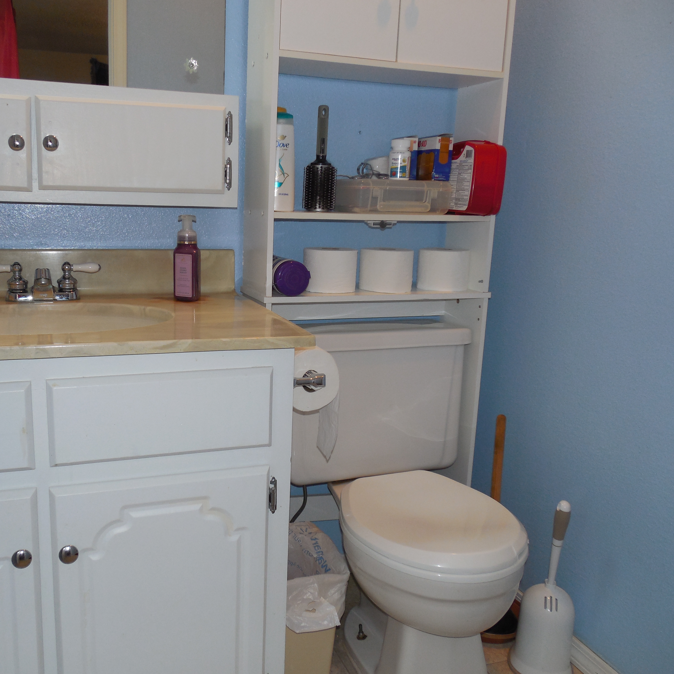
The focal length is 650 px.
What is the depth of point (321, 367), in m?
1.22
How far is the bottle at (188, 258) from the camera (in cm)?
144.1
